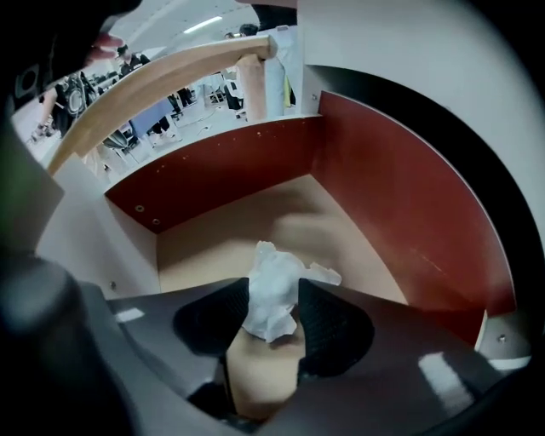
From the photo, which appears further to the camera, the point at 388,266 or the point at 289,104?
the point at 289,104

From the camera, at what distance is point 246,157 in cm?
14.5

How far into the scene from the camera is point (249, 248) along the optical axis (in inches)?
6.12

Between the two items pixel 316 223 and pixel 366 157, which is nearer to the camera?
pixel 366 157

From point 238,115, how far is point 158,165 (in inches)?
83.52

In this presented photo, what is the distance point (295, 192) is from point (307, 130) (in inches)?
3.59

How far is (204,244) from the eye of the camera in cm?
15.5

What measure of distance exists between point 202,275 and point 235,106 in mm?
2320

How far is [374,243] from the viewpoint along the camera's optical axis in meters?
0.15

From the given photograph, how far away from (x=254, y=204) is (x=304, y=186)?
86 mm

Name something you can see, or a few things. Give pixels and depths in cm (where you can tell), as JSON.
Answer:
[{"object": "open drawer", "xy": [238, 170], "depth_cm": 15.4}, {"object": "crumpled paper", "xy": [274, 289]}]

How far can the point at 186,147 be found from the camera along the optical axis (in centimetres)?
10.5

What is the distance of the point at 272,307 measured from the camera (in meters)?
0.10

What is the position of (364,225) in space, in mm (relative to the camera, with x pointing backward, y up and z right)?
(-155, -13, 124)

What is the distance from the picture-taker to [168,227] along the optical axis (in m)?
0.16

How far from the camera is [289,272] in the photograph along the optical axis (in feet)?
0.35

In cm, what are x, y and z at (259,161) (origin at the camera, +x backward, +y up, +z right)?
(-15.8, 7.0, -1.9)

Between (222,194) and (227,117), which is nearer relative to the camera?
(222,194)
